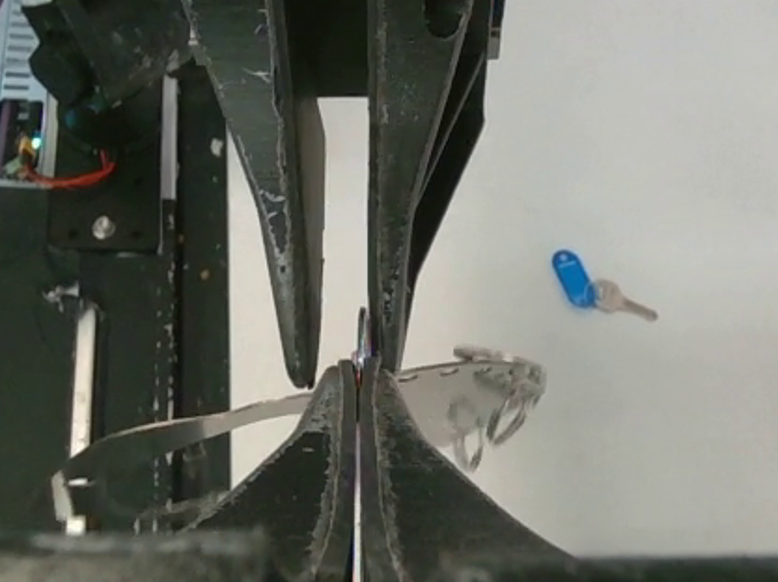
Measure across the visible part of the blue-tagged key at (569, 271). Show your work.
Actual size ≈ 4.7 cm
Edge pixels: (559, 250), (587, 307)
Size in pixels = √((587 - 559)² + (307 - 250)²) = 64 px
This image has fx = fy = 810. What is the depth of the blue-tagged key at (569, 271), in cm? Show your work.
Depth = focal length × actual size / size in pixels = 810 × 4.7 / 64 = 59.5 cm
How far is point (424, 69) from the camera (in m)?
0.150
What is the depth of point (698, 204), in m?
0.655
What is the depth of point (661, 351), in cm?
59.2
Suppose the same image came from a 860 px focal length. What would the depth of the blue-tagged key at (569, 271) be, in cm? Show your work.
Depth = focal length × actual size / size in pixels = 860 × 4.7 / 64 = 63.2 cm
